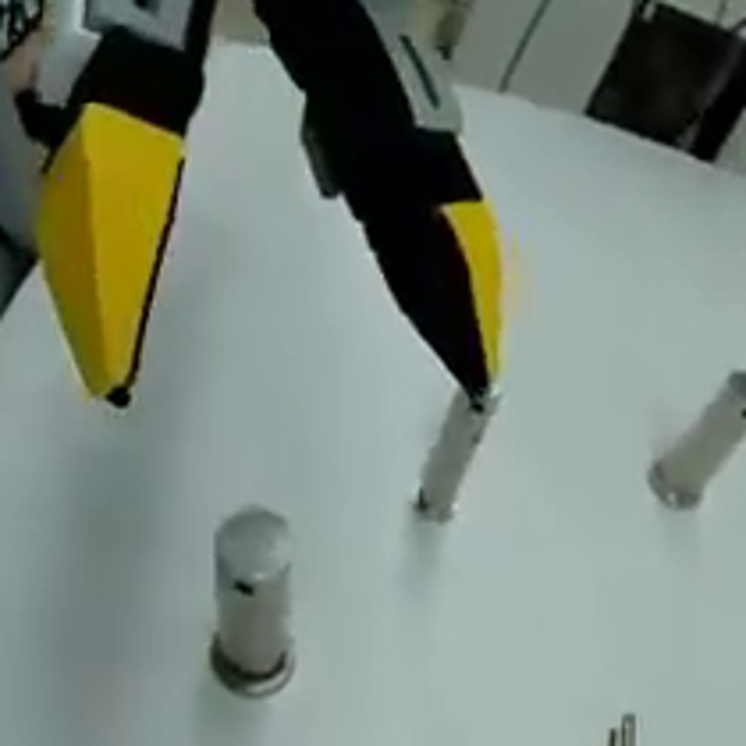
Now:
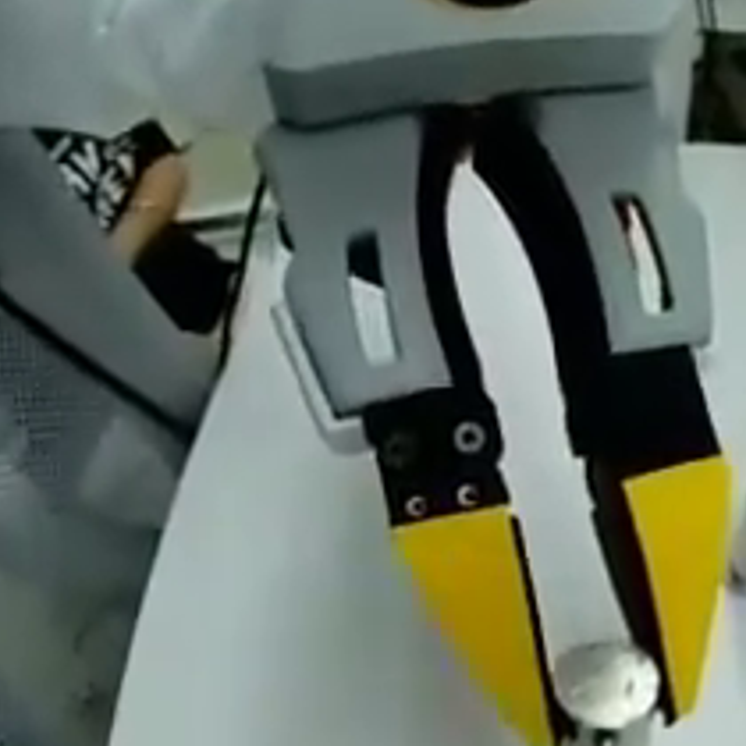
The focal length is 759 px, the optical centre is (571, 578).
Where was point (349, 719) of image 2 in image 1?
[82, 538]
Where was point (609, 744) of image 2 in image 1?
[248, 596]
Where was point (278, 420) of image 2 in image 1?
hidden
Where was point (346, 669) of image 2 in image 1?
[89, 497]
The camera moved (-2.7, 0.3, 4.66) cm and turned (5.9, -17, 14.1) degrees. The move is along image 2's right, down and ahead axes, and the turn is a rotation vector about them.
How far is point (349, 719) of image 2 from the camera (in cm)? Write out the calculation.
In image 1: (82, 538)
Lens distortion: too large to triangulate
Depth ≈ 20.0 cm
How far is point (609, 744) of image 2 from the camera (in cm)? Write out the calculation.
In image 1: (248, 596)
Lens distortion: too large to triangulate
Depth ≈ 13.1 cm
